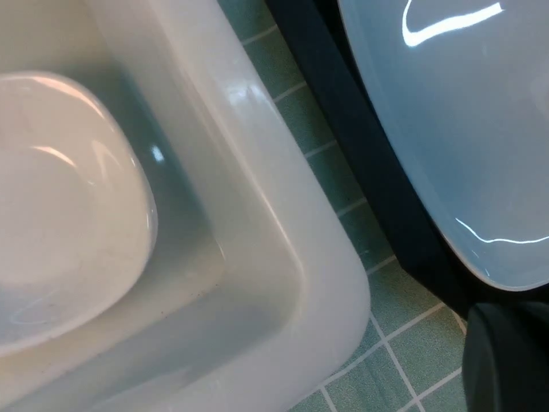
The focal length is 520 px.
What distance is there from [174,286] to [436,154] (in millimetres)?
179

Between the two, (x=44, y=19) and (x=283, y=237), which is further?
(x=44, y=19)

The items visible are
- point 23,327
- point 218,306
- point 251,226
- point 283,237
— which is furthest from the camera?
point 218,306

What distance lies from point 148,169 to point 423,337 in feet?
0.628

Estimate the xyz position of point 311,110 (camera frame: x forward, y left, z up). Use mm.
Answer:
(318, -23, 59)

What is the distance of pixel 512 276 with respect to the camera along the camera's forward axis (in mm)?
313

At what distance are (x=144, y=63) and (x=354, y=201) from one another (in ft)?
0.482

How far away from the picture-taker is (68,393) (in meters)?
0.277

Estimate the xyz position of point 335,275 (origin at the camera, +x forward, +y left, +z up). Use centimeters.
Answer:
(16.6, -2.0, -2.3)

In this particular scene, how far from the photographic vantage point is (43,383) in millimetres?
281

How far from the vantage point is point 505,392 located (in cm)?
8.3

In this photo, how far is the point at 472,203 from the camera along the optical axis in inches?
12.59

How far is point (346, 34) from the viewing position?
308mm

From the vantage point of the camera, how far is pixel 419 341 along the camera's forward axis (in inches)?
12.20

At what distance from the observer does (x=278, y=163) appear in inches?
6.51

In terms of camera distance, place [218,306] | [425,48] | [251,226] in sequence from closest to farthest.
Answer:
[251,226] → [218,306] → [425,48]

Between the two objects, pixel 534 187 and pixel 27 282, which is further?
pixel 534 187

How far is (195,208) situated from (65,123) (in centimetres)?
8.0

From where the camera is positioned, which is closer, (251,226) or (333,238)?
(333,238)

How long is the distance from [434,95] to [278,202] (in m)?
0.202

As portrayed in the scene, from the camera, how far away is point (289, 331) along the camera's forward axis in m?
0.164

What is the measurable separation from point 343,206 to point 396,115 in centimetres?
6.6

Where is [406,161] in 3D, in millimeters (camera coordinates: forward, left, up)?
(312, -81, 28)
